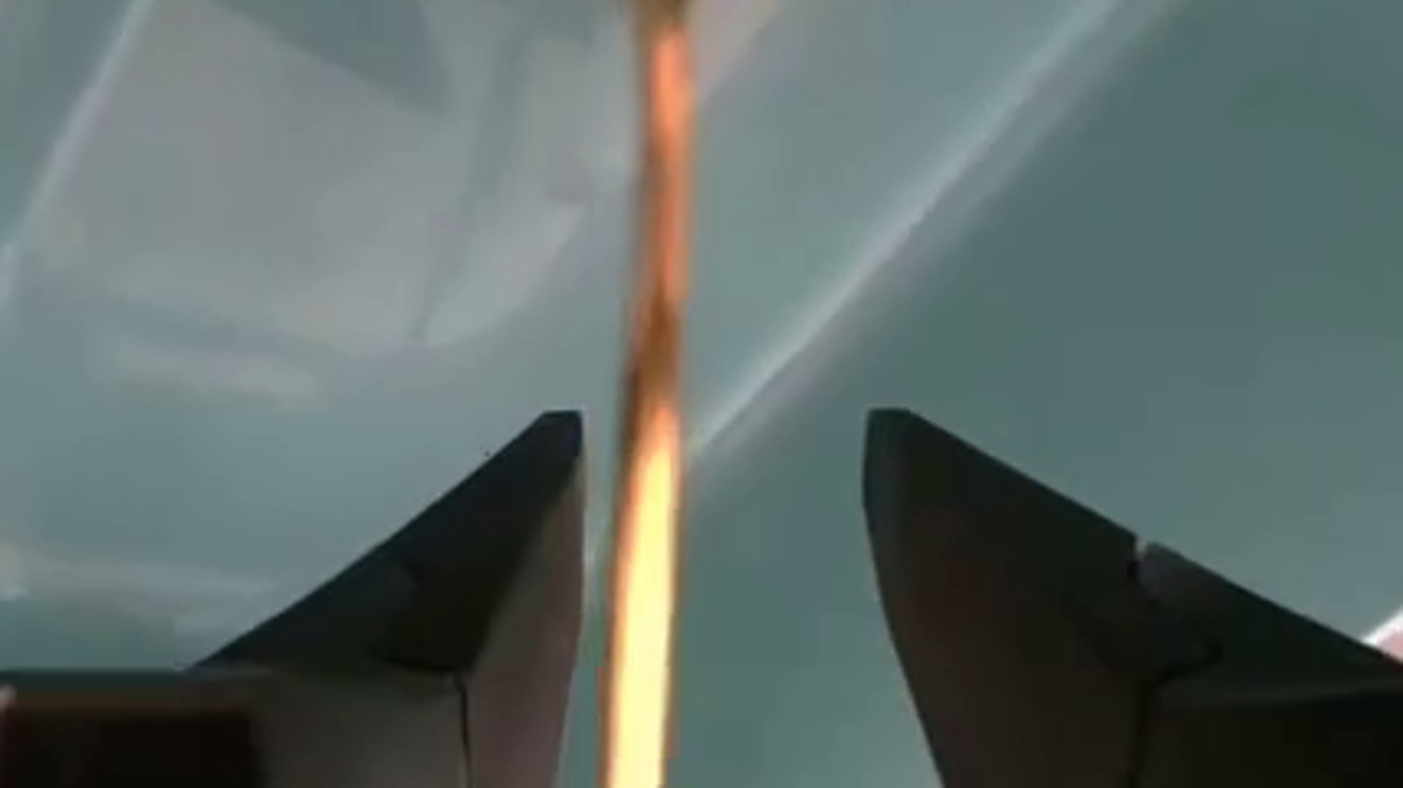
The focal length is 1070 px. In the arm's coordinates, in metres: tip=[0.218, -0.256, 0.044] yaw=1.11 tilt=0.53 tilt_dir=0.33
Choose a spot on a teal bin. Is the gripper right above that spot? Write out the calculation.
Teal bin: at (1174, 162)
Going straight down, the gripper lands at: (592, 202)
Gap right in the image ≈ 0.068 m
Gap up in the image ≈ 0.006 m
Image right, in the arm's axes = (cos(yaw), sin(yaw)) = (cos(1.11), sin(1.11)) = (0.445, 0.896)
Image up, in the arm's axes = (-sin(yaw), cos(yaw)) = (-0.896, 0.445)
Move = gap right × image right + gap up × image up = 0.068 × (0.445, 0.896) + 0.006 × (-0.896, 0.445) = (0.025, 0.064) m
Goal = tip + move = (0.218, -0.256) + (0.025, 0.064) = (0.243, -0.192) m
Length of the move = √(0.025² + 0.064²) = 0.069 m
Lined up (within 0.02 m)? 0.069 ≥ 0.02, so no
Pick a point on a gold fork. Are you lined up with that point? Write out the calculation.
Gold fork: at (648, 64)
Going straight down, the gripper lands at: (592, 202)
Gap right in the image ≈ 0.006 m
Gap up in the image ≈ 0.022 m
Image right, in the arm's axes = (cos(yaw), sin(yaw)) = (cos(1.11), sin(1.11)) = (0.445, 0.896)
Image up, in the arm's axes = (-sin(yaw), cos(yaw)) = (-0.896, 0.445)
Move = gap right × image right + gap up × image up = 0.006 × (0.445, 0.896) + 0.022 × (-0.896, 0.445) = (-0.017, 0.015) m
Goal = tip + move = (0.218, -0.256) + (-0.017, 0.015) = (0.201, -0.241) m
Length of the move = √((-0.017)² + 0.015²) = 0.023 m
Lined up (within 0.02 m)? 0.023 ≥ 0.02, so no
